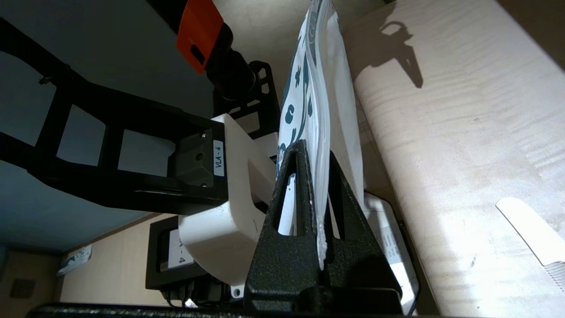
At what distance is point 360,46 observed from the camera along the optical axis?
45.1 centimetres

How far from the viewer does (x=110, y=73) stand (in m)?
0.805

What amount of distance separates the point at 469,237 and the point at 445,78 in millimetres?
202

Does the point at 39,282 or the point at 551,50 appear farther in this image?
the point at 39,282

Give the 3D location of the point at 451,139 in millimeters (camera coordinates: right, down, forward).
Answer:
(196, -22, 330)

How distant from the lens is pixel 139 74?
834 millimetres

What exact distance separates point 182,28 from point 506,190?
0.505 metres

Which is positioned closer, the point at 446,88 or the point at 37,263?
the point at 446,88

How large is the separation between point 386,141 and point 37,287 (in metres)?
2.036

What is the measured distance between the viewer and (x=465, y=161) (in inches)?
12.37

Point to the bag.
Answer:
[318, 88]

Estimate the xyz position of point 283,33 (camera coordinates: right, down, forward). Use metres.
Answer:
(-0.001, -0.733, 1.665)

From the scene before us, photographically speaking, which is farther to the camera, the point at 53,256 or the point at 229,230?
the point at 53,256

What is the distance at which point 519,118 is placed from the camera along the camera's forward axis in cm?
31.0

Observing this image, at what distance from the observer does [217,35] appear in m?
0.511

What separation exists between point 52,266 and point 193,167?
78.86 inches

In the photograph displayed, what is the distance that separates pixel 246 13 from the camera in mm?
1902

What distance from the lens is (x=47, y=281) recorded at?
63.54 inches
